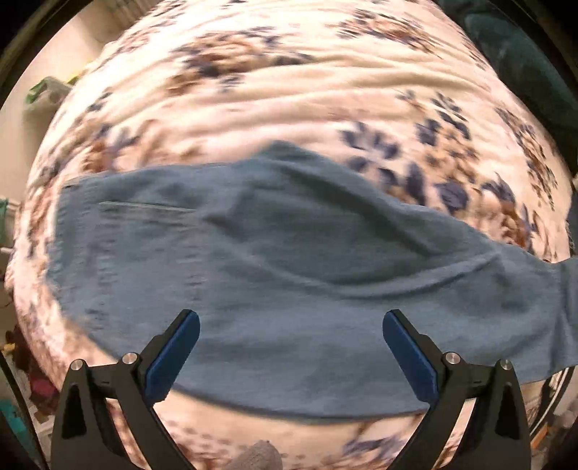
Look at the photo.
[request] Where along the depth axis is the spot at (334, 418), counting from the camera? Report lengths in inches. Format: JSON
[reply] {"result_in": 6.5}
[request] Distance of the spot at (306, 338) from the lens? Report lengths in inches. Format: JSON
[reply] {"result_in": 6.8}
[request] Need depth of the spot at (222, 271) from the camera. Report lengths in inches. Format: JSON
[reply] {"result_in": 6.8}
